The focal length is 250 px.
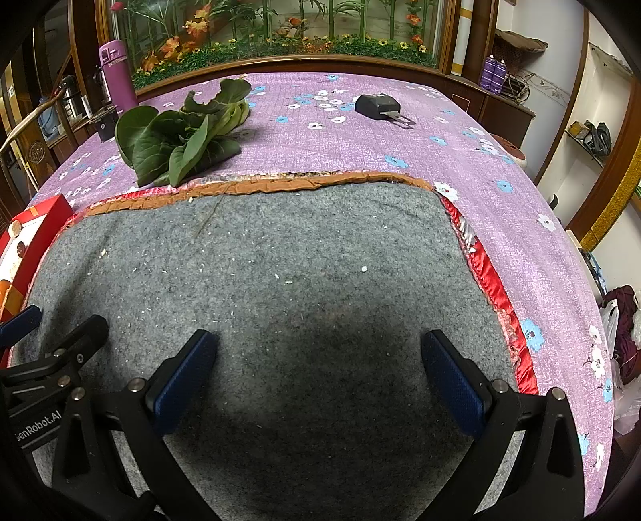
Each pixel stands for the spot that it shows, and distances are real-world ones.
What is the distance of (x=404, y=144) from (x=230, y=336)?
9.64 inches

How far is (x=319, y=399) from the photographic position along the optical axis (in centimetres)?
9.6

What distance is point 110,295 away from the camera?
120 mm

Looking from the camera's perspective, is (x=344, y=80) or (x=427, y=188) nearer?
(x=427, y=188)

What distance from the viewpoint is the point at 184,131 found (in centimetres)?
18.1

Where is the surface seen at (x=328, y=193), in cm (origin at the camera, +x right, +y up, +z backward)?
(0.8, 4.8, -16.3)

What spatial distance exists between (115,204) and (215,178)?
101mm

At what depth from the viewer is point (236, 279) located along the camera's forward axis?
130 millimetres

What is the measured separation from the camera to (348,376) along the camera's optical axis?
101mm

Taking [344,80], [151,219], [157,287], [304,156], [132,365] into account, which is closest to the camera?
[132,365]

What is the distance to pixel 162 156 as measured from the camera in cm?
17.2

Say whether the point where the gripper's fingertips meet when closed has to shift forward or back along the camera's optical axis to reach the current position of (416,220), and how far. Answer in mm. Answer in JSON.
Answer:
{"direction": "forward", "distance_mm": 25}

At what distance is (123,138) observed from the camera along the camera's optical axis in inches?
5.86

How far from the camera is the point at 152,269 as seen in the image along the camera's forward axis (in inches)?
5.19

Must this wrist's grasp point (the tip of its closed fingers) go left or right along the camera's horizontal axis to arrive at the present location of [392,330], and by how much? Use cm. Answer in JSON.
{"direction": "right", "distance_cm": 3.5}

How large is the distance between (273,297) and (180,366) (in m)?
0.060

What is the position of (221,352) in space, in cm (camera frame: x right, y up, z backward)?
(-4.6, -4.2, -10.7)

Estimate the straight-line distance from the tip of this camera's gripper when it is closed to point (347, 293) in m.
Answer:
0.026

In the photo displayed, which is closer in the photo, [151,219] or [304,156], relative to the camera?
[151,219]

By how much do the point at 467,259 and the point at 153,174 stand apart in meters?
0.253

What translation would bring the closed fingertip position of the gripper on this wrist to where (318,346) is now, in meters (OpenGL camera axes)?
(-0.001, -0.001, 0.019)

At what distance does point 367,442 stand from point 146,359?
0.378ft

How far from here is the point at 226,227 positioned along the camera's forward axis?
0.496ft

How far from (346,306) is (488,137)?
13.55 inches

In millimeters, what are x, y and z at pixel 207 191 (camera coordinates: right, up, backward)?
(-81, 54, -165)

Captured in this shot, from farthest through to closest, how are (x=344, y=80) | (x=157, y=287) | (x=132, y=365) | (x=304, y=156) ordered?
1. (x=344, y=80)
2. (x=304, y=156)
3. (x=157, y=287)
4. (x=132, y=365)

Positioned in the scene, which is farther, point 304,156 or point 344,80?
point 344,80
